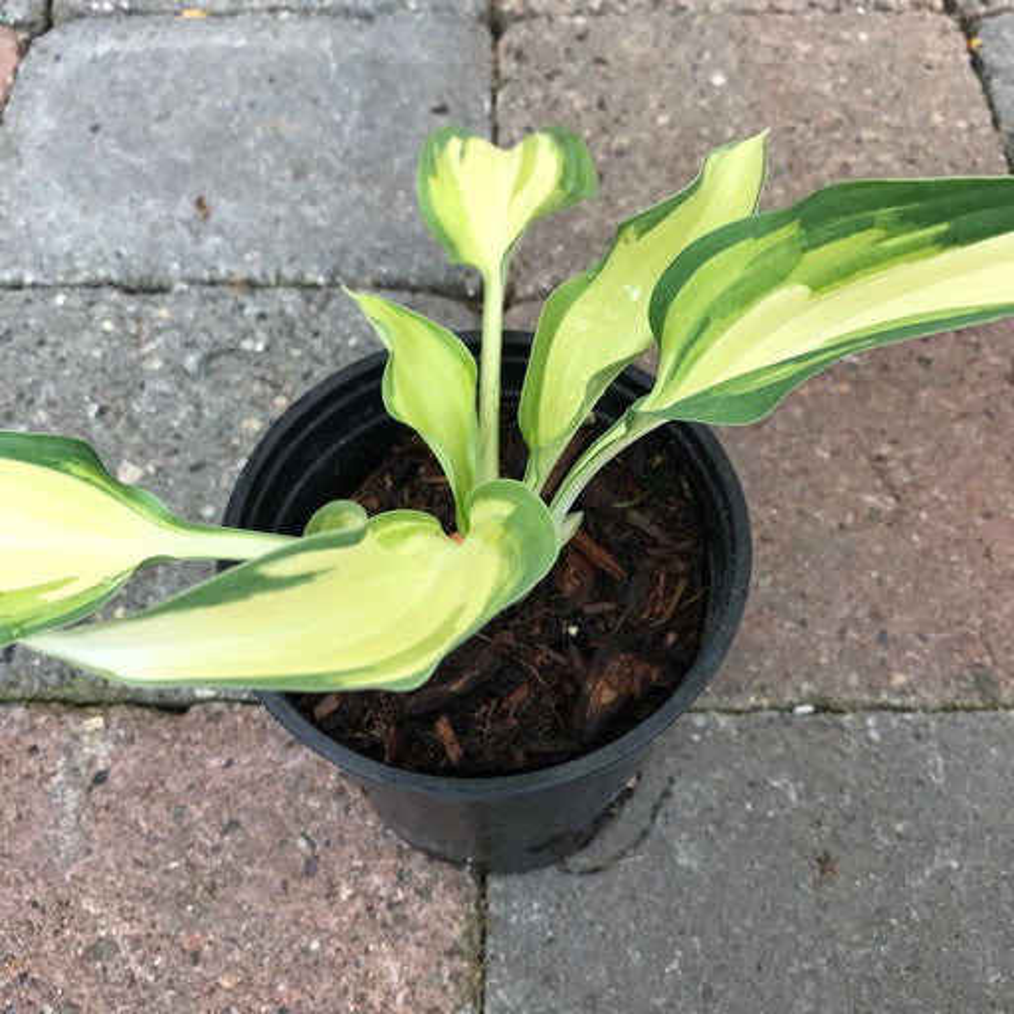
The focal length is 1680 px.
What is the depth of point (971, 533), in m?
0.685
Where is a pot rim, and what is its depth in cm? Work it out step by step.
Location: (581, 763)
Endpoints: (224, 521), (731, 632)
Apparent size = √((731 − 224)² + (632 − 521)²) = 519 px
Real size ≈ 15.3 cm
Distance = focal length × real size ÷ apparent size = 1680 × 15.3 ÷ 519 = 49.5 cm
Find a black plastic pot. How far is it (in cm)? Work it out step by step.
Location: (507, 801)
Endpoints: (337, 373), (599, 824)
Apparent size = √((599 − 337)² + (824 − 373)²) = 522 px
Real size ≈ 17.0 cm
Distance = focal length × real size ÷ apparent size = 1680 × 17.0 ÷ 522 = 54.7 cm
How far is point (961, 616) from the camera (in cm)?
66.8
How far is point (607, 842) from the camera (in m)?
0.632
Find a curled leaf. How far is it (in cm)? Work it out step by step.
Location: (335, 603)
Endpoints: (30, 646), (557, 547)
Apparent size = √((557 − 30)² + (646 − 547)²) = 536 px
Real size ≈ 13.2 cm
Distance = focal length × real size ÷ apparent size = 1680 × 13.2 ÷ 536 = 41.4 cm
